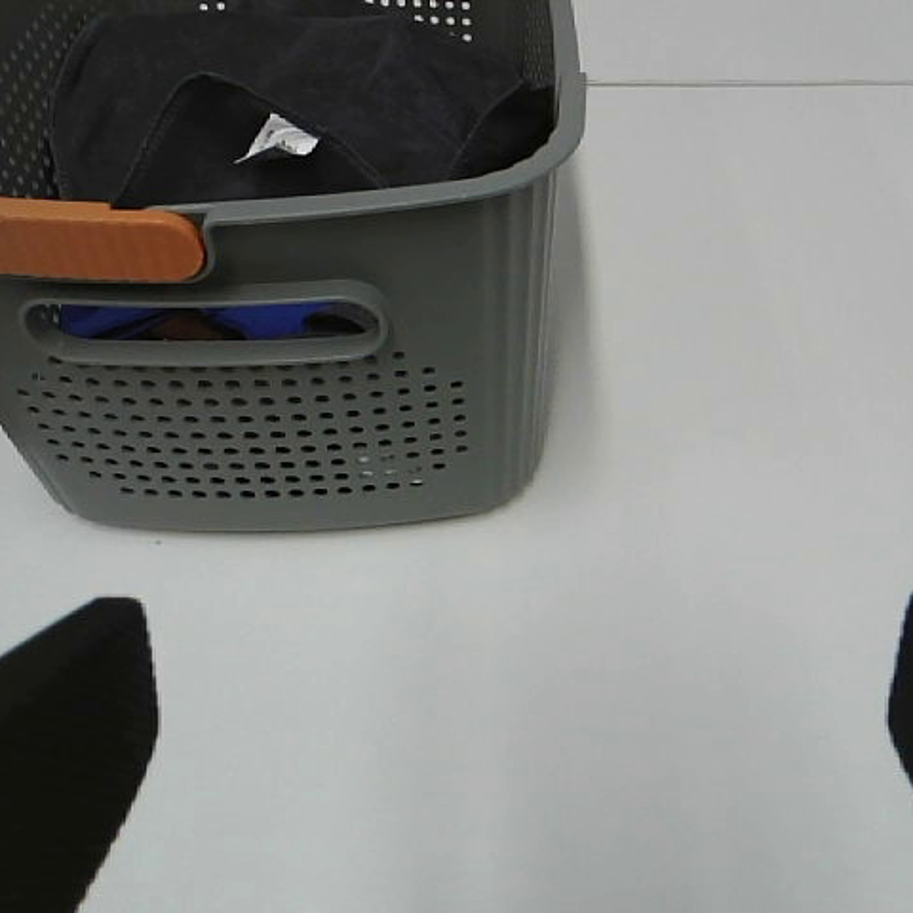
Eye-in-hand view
pre-approach end effector alignment for the orange handle at pixel <48, 238> - 13.1 centimeters to the left and 2.4 centimeters up.
the orange handle at pixel <48, 238> depth - 26.6 centimeters.
the basket at pixel <404, 419> L/R of the gripper - Left.
the basket at pixel <404, 419> camera depth - 36.1 centimeters.
